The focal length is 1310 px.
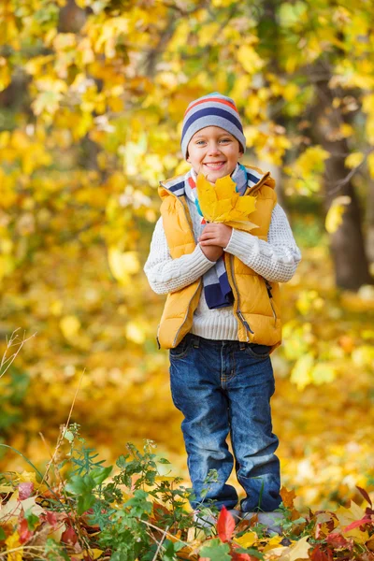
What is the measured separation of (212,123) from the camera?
496 cm

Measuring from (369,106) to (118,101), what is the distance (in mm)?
2372

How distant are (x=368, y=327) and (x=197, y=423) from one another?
12.2 m

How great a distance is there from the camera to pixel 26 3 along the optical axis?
801cm

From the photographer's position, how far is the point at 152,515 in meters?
4.76

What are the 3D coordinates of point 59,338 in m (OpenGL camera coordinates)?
(-1.66, -0.76, -17.06)

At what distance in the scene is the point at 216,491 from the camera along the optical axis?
5086 millimetres

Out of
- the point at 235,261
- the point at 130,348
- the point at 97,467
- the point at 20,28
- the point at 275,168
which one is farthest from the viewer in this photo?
the point at 130,348

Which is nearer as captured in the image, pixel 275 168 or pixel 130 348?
pixel 275 168

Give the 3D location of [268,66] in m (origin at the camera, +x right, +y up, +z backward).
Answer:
(0.64, 1.67, -10.29)

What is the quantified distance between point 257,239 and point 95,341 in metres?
12.6

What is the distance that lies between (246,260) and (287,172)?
395 centimetres

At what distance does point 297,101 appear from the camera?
10.0m

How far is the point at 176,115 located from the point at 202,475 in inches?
134

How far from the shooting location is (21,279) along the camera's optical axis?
72.3ft

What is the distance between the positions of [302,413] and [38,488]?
28.6 ft

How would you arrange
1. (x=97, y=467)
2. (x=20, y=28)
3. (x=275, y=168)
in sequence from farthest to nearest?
(x=275, y=168) > (x=20, y=28) > (x=97, y=467)

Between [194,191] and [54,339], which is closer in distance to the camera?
[194,191]

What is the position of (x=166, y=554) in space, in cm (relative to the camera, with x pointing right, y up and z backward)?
(-6, -80, -385)

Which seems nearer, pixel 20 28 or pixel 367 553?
pixel 367 553

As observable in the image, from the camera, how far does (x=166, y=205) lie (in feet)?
16.9

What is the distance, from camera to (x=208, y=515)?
475 cm

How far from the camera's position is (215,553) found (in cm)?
379
